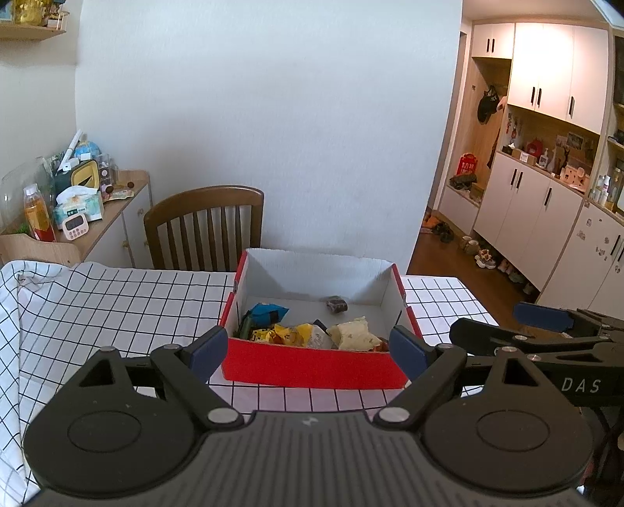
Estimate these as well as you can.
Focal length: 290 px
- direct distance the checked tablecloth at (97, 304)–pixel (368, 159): 1105 millimeters
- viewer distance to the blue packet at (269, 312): 460 millimeters
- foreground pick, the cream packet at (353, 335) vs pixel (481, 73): The cream packet at (353, 335)
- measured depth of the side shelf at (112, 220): 731 millimeters
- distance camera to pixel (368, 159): 1175 millimeters
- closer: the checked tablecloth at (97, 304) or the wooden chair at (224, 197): The checked tablecloth
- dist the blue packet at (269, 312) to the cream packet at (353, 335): 141 millimeters
